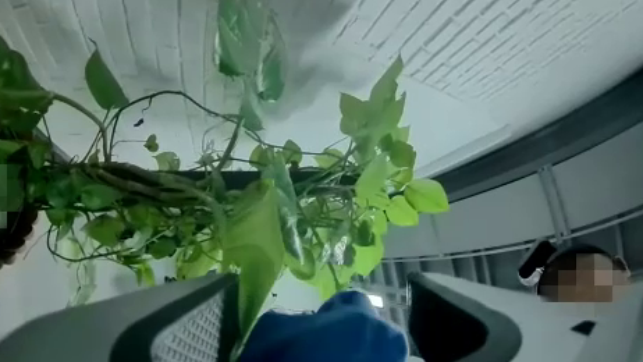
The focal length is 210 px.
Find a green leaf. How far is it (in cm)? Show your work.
Location: (423, 194)
Edge pixels: (404, 196), (446, 196)
Apparent size = 446 - 404 = 42 px
Actual size ~ 14.2 cm
Depth = focal length * actual size / apparent size = 210 * 14.2 / 42 = 71.0 cm
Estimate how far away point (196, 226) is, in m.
0.45
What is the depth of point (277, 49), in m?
0.30
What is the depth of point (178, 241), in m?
0.43
